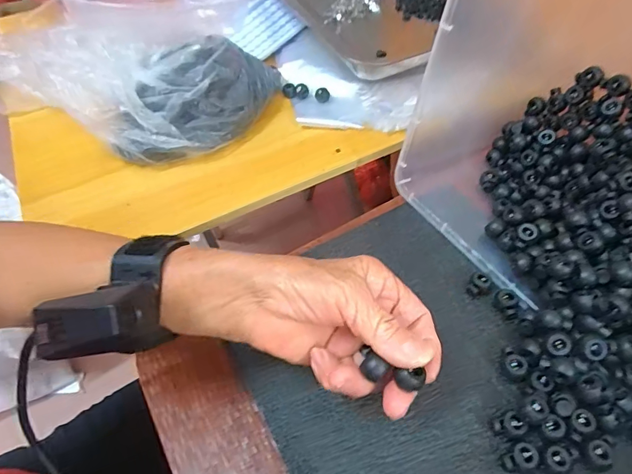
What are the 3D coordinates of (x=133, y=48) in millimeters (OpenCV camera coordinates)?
(-199, -206, 476)

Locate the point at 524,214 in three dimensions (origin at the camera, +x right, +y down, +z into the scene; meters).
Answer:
(0.179, -0.019, 0.347)

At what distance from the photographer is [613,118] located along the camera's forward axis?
0.34 meters

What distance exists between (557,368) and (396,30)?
467mm

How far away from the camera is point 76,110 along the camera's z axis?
398 millimetres

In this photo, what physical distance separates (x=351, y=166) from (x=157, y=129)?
7.81 inches

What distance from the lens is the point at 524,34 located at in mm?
392

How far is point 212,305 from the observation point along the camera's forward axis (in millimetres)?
250

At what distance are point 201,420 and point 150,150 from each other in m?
0.27

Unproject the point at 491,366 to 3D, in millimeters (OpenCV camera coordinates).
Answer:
(126, 93, 292)

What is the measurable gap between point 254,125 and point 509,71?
0.28 meters

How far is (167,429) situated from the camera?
29.6cm

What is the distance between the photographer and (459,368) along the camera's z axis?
0.29m

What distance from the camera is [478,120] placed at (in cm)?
46.7

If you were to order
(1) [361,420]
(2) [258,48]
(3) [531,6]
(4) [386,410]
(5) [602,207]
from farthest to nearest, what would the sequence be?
(2) [258,48] → (3) [531,6] → (5) [602,207] → (1) [361,420] → (4) [386,410]

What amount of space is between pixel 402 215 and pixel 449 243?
5.1 centimetres

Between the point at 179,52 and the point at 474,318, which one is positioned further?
the point at 179,52

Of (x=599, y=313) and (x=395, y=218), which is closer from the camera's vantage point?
(x=599, y=313)

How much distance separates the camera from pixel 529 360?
0.28m

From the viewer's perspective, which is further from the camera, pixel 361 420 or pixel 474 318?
pixel 474 318

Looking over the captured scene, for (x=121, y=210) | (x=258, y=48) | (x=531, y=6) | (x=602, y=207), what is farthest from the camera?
(x=258, y=48)

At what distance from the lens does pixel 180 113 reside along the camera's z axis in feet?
1.46

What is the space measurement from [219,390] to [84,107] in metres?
0.28
